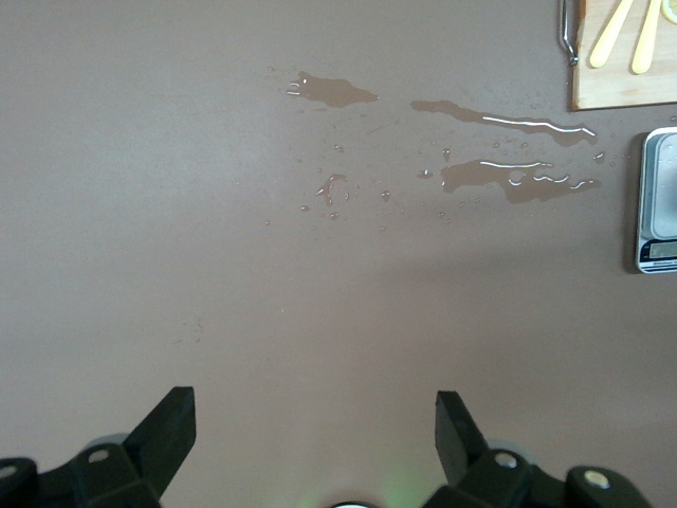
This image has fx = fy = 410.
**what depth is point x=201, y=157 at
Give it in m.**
About 0.572 m from the camera.

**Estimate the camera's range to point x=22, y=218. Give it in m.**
Roughly 0.586 m.

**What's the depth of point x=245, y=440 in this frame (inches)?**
The depth is 26.2 in.

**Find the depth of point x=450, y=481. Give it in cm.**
Roughly 13.4 cm.

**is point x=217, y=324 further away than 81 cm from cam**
no

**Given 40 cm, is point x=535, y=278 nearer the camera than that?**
no

